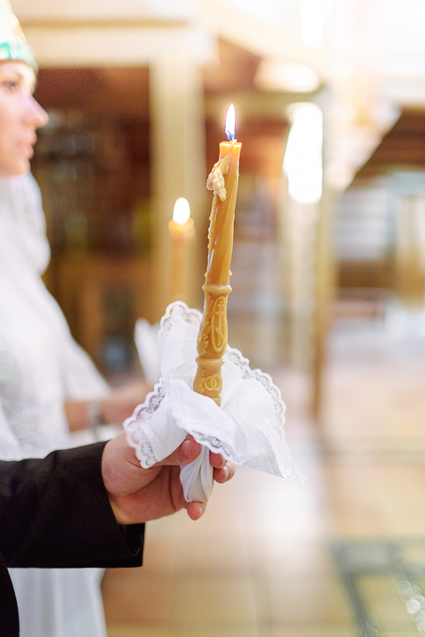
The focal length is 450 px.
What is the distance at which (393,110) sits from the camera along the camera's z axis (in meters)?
2.07

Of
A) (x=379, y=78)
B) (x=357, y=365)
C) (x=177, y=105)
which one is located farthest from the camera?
(x=357, y=365)

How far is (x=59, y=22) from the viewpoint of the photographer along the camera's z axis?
1.08 metres

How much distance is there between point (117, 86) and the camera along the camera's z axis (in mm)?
1467

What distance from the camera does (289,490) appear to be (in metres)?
1.56

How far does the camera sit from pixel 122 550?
47cm

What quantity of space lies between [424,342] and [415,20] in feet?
9.83

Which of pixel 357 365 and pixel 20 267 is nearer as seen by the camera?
pixel 20 267

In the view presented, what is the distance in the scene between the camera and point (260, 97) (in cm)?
191

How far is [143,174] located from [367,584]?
2558 millimetres

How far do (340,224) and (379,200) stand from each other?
56cm

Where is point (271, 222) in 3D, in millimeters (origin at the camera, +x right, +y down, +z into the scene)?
(589, -958, 4465)

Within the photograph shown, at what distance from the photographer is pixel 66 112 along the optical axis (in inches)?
78.5

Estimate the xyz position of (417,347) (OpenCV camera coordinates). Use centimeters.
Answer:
(177, 25, 389)

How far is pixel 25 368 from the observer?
614mm

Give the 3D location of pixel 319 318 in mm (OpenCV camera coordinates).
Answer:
(529, 1, 2221)

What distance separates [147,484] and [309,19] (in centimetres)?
170

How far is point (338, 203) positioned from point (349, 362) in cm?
304

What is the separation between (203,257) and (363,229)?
11.5 feet

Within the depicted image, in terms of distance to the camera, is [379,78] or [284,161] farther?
[284,161]

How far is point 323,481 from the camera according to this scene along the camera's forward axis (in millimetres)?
1617

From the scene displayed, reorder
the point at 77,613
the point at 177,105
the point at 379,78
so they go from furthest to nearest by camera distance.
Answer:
1. the point at 379,78
2. the point at 177,105
3. the point at 77,613

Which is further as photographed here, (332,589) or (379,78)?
(379,78)
